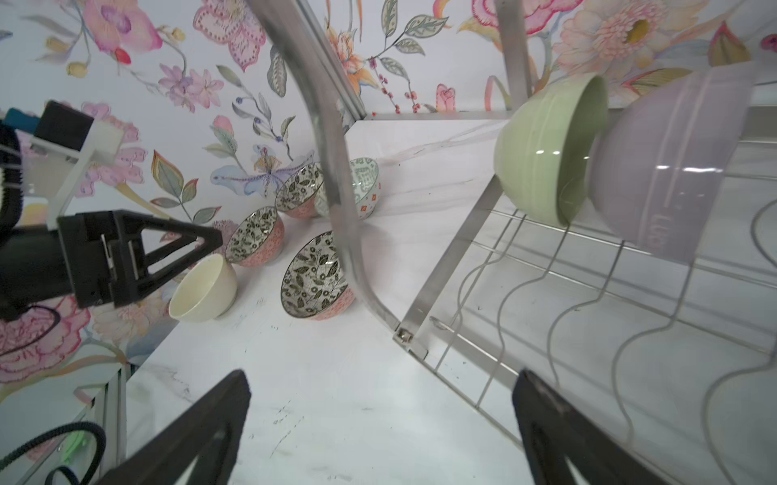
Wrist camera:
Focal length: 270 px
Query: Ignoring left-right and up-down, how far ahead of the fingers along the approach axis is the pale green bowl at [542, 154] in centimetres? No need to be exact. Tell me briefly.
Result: Roughly 13 centimetres ahead of the tips.
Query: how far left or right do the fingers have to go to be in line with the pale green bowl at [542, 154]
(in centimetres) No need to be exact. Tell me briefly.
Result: Just about 12 centimetres to the right.
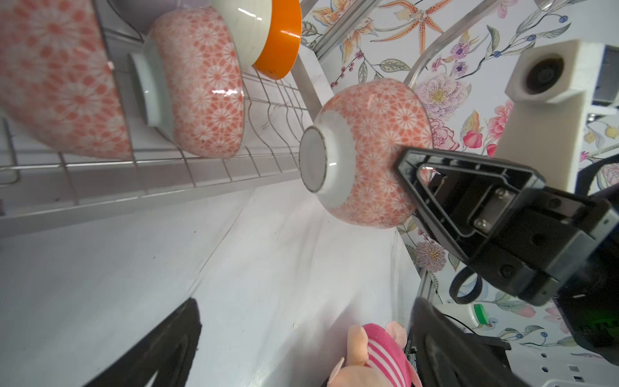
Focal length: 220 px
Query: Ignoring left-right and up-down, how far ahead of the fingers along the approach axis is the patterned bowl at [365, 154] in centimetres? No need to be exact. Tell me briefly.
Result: Roughly 7 centimetres ahead of the tips.
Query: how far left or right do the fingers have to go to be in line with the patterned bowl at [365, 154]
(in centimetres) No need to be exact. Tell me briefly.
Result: Just about 4 centimetres to the right.
